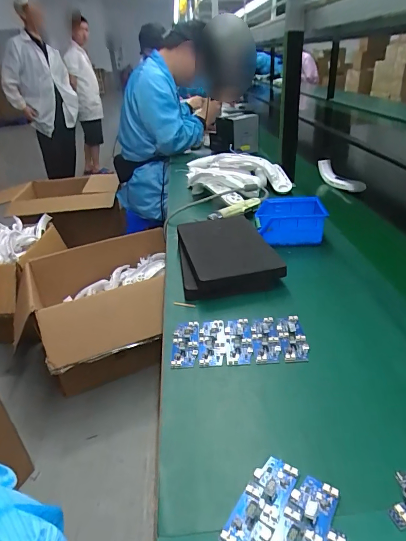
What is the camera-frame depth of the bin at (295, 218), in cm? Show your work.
Edges: (254, 215), (328, 215)
Physical span across the line of sight: about 15.9 cm
Apparent span = 328 - 254 = 74 px
Focal length: about 360 px
Depth = focal length * physical span / apparent span = 360 * 15.9 / 74 = 77.4 cm
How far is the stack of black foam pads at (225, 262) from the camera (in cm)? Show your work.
Edges: (182, 279), (286, 266)
Physical span across the line of sight: about 20.2 cm
Apparent span = sqrt((286 - 182)^2 + (279 - 266)^2) = 105 px
Depth = focal length * physical span / apparent span = 360 * 20.2 / 105 = 69.3 cm
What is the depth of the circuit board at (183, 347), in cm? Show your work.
Edges: (187, 322), (183, 368)
Physical span across the line of sight: about 6.6 cm
Apparent span = sqrt((187 - 183)^2 + (368 - 322)^2) = 46 px
Depth = focal length * physical span / apparent span = 360 * 6.6 / 46 = 51.7 cm
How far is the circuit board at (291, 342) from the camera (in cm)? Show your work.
Edges: (289, 316), (302, 361)
Physical span across the line of sight: about 6.8 cm
Apparent span = sqrt((302 - 289)^2 + (361 - 316)^2) = 47 px
Depth = focal length * physical span / apparent span = 360 * 6.8 / 47 = 52.1 cm
